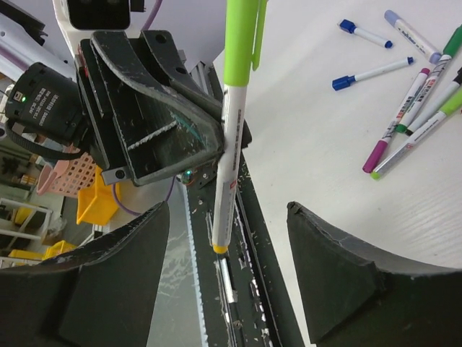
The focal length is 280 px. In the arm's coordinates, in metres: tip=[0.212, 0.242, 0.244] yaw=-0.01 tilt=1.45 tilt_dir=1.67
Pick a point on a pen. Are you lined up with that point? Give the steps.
Pen: at (244, 14)
Spot straight below the gripper: (227, 206)
Gap right in the picture ≈ 0.059 m
Gap up in the picture ≈ 0.041 m
Picture right, in the arm's axes = (cos(yaw), sin(yaw)) = (cos(-0.01), sin(-0.01)) = (1.000, -0.010)
Picture up, in the arm's axes = (-sin(yaw), cos(yaw)) = (0.010, 1.000)
Move = gap right × picture right + gap up × picture up = 0.059 × (1.000, -0.010) + 0.041 × (0.010, 1.000) = (0.059, 0.040) m
Goal = tip + move = (0.212, 0.242) + (0.059, 0.040) = (0.271, 0.282) m
Distance to move = √(0.059² + 0.040²) = 0.071 m
Lined up (within 0.02 m)? 0.071 ≥ 0.02, so no
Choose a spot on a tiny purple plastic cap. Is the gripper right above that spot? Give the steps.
Tiny purple plastic cap: at (390, 16)
Spot straight below the gripper: (227, 206)
Gap right in the picture ≈ 0.106 m
Gap up in the picture ≈ 0.324 m
Picture right, in the arm's axes = (cos(yaw), sin(yaw)) = (cos(-0.01), sin(-0.01)) = (1.000, -0.010)
Picture up, in the arm's axes = (-sin(yaw), cos(yaw)) = (0.010, 1.000)
Move = gap right × picture right + gap up × picture up = 0.106 × (1.000, -0.010) + 0.324 × (0.010, 1.000) = (0.109, 0.323) m
Goal = tip + move = (0.212, 0.242) + (0.109, 0.323) = (0.321, 0.565) m
Distance to move = √(0.109² + 0.323²) = 0.341 m
Lined up (within 0.02 m)? 0.341 ≥ 0.02, so no
